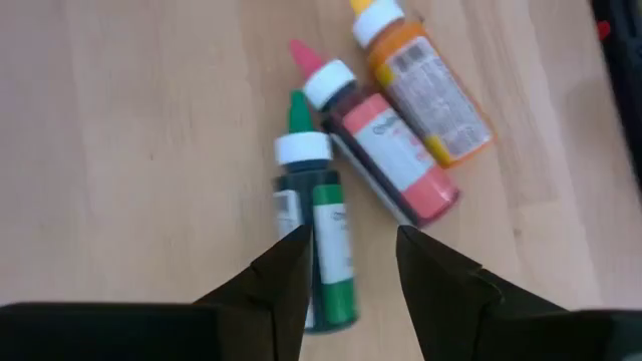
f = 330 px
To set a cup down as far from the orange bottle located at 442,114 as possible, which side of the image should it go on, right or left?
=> left
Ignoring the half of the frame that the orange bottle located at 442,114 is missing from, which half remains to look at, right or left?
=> right
